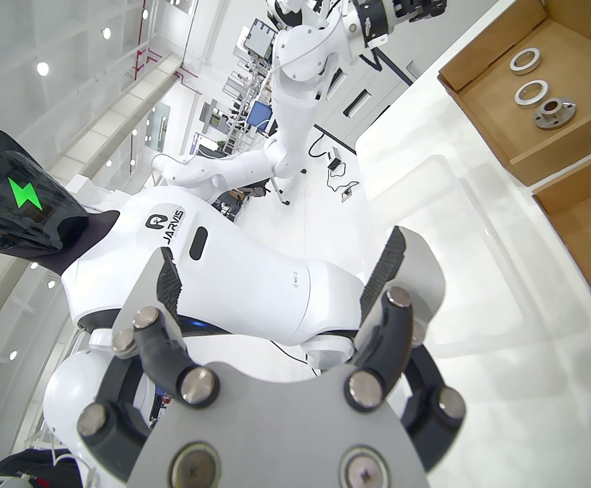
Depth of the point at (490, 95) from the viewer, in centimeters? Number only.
39.5
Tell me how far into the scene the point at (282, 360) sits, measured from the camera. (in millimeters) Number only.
1836
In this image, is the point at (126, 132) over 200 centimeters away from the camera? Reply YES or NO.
YES
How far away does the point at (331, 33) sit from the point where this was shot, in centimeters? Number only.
31.6
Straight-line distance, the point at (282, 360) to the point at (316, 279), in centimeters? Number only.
161.8
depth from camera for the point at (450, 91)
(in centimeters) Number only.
43.1
